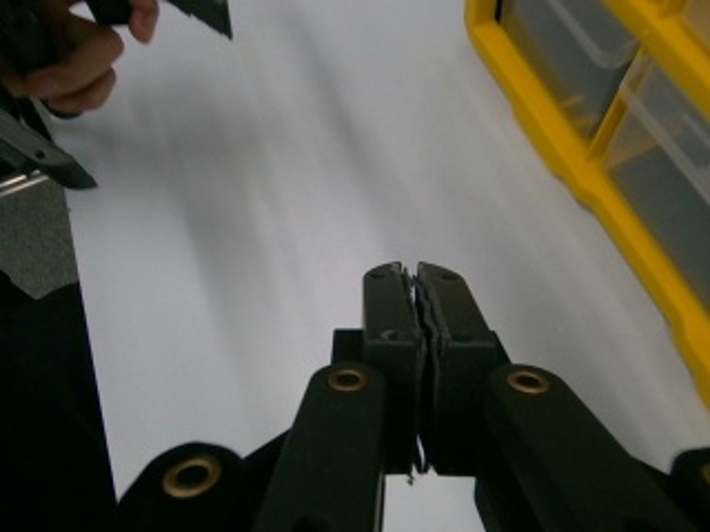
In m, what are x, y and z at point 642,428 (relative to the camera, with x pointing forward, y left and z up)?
(0.236, -0.143, -0.081)

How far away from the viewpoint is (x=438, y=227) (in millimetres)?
293

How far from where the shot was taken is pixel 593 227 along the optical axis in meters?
0.279

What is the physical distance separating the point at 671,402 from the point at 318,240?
0.210m

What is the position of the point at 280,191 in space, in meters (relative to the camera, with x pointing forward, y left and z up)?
(0.317, 0.049, 0.049)

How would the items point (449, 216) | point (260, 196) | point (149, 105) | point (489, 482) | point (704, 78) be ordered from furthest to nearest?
point (149, 105) > point (260, 196) > point (449, 216) > point (704, 78) > point (489, 482)

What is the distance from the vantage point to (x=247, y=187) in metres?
0.322

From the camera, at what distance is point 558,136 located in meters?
0.278

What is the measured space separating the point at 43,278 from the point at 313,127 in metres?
0.978

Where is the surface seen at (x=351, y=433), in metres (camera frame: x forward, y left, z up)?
(0.058, 0.000, -0.020)

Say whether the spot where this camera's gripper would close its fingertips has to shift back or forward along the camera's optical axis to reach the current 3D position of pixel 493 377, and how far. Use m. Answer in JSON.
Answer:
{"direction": "back", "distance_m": 0.043}

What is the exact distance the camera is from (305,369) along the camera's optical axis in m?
0.271

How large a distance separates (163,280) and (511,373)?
275 millimetres

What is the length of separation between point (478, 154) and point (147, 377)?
0.244 metres

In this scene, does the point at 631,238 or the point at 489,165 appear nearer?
the point at 631,238

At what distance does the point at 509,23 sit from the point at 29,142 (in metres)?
0.273

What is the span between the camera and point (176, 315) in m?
0.295

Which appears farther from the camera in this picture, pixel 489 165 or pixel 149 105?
pixel 149 105

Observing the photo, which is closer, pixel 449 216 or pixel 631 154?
pixel 631 154

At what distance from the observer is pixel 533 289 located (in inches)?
10.64

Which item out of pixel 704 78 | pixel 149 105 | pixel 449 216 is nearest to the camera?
pixel 704 78

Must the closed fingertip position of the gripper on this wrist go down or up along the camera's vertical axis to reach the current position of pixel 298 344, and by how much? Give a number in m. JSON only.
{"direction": "down", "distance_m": 0.039}

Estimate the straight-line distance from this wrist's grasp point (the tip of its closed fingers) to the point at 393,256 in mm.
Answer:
179

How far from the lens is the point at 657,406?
239 mm

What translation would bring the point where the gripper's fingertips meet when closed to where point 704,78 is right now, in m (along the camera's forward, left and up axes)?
(0.059, -0.116, 0.074)

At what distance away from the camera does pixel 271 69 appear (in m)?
0.356

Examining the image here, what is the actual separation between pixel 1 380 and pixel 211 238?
0.691 feet
